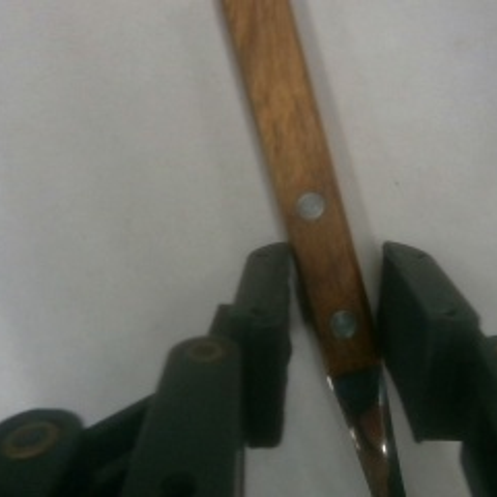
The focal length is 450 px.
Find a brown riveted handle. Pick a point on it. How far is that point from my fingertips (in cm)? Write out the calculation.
Where the fingertips would meet: pixel (331, 274), depth: about 11.2 cm
Brown riveted handle: pixel (336, 295), depth: about 9.1 cm
Ahead = object depth - fingertip depth = 9.1 - 11.2 = -2.1 cm
Right of the fingertips: about -0.1 cm
Down from the fingertips: about 0.3 cm
Total distance = sqrt(ahead^2 + right^2 + down^2) = sqrt((-2.1)^2 + (-0.1)^2 + 0.3^2) = 2.1 cm
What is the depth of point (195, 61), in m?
0.115
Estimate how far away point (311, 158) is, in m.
0.102
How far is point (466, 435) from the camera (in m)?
0.068
